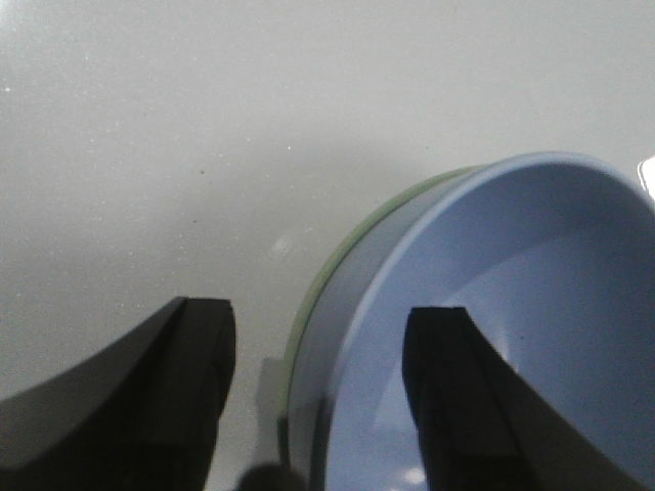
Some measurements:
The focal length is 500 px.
the point at (244, 186) distance from viewpoint	18.2 cm
front-most of the point at (473, 234), the point at (427, 222)	the point at (427, 222)
the blue bowl at pixel (511, 307) to the point at (473, 234) straight line	3.5 cm
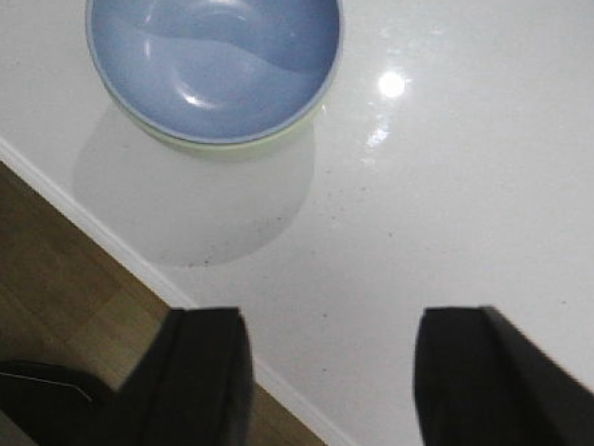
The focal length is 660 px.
the blue bowl at pixel (215, 16) distance from viewpoint	39.7 cm
front-most of the point at (398, 66), the point at (22, 297)	the point at (398, 66)
the point at (397, 200) to the blue bowl at pixel (215, 16) straight line	15.7 cm
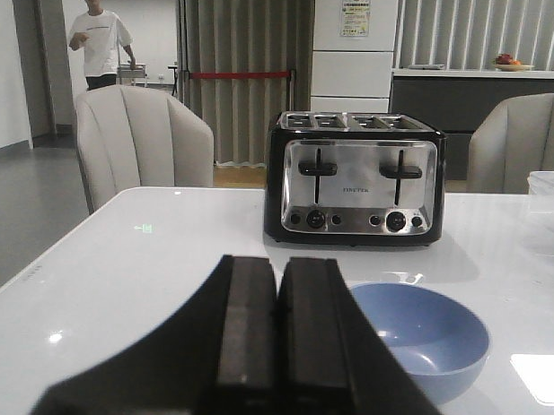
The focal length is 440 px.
the point at (402, 327) distance from viewpoint	43.5 cm
front-most of the point at (342, 292), the point at (400, 135)	the point at (342, 292)
the point at (476, 397) to the point at (347, 18) straight line	316.0 cm
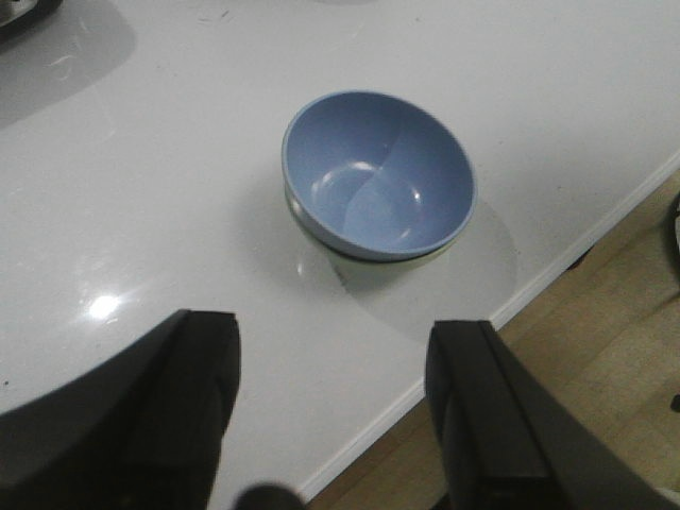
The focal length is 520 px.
the point at (509, 91) distance from viewpoint	47.2 cm
front-most of the wooden floor at pixel (595, 351), the blue bowl at pixel (377, 170)	the blue bowl
the wooden floor at pixel (595, 351) to the blue bowl at pixel (377, 170) straight line	93.7 cm
